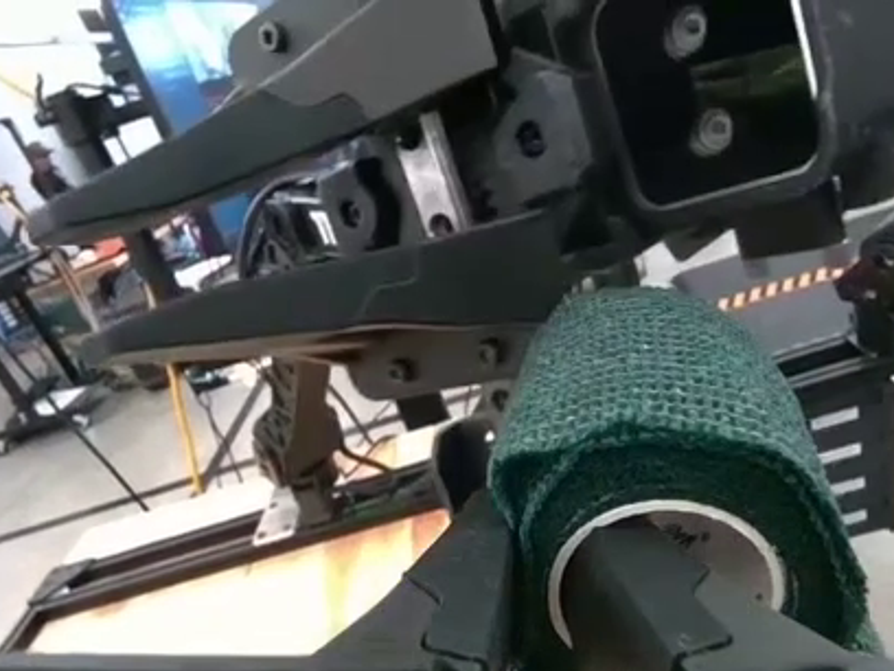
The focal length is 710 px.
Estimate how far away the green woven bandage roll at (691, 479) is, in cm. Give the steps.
Real size ≈ 4.0 cm
Edges: (504, 514), (815, 457)
Size in pixels = √((815 - 504)² + (514 - 457)²) = 316 px
Distance from the camera = focal length · real size / size in pixels = 710 · 4.0 / 316 = 9.0 cm
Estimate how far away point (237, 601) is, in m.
0.730
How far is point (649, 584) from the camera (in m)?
0.073
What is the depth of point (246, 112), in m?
0.124
